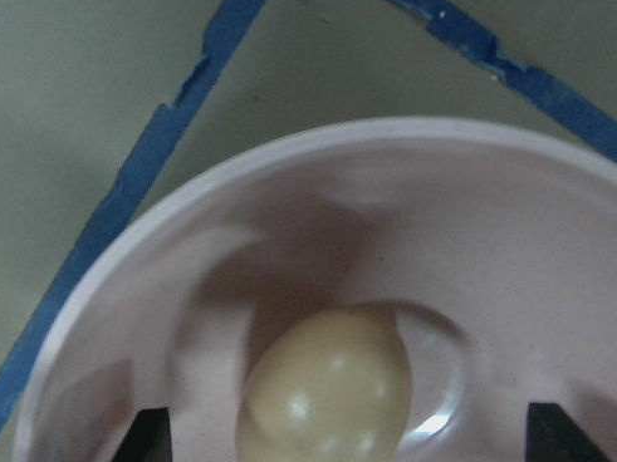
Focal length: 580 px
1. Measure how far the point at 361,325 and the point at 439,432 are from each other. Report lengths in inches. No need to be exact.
~2 in
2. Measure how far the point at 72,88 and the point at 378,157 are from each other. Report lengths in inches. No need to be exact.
~4 in
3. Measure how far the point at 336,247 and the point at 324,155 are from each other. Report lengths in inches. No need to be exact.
~2 in
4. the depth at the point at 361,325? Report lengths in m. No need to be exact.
0.15 m, roughly.
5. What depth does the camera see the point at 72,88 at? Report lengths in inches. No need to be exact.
The depth is 6 in.
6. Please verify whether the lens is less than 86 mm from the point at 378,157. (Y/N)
N
